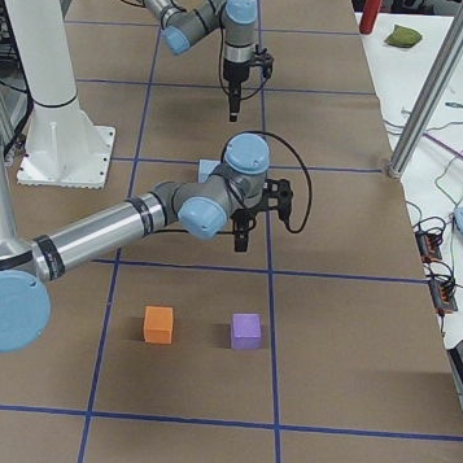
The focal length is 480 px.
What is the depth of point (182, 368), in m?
1.080
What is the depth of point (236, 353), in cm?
109.8
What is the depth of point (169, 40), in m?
1.279
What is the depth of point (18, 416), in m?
1.013
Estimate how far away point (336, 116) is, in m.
1.606
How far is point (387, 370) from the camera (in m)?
1.080
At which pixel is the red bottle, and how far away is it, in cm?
(374, 3), 198.7 cm
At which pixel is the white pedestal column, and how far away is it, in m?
(62, 144), 1.364 m
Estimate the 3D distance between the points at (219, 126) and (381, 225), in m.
0.606
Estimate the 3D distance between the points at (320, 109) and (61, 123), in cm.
87.3
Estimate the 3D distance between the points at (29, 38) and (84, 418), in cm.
87.5
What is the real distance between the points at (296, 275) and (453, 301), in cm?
44.0
